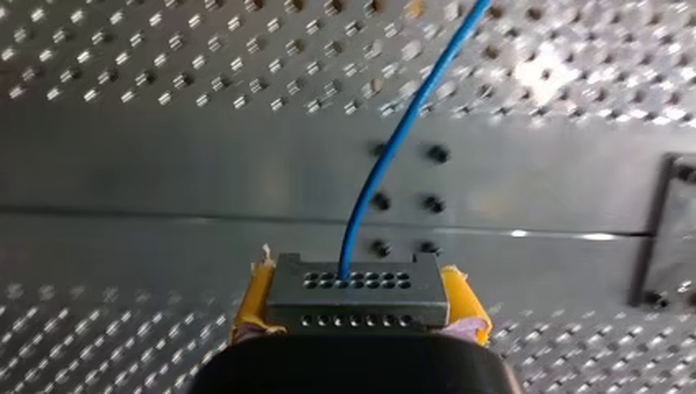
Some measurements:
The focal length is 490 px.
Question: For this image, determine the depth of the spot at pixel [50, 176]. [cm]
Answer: 28.3

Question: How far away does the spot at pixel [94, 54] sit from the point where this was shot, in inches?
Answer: 10.2

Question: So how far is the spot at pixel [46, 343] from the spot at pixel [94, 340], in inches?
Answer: 1.3

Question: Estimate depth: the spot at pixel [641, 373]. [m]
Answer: 0.327

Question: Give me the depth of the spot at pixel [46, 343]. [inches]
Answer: 12.7

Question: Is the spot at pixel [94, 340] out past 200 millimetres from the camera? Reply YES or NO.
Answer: YES.

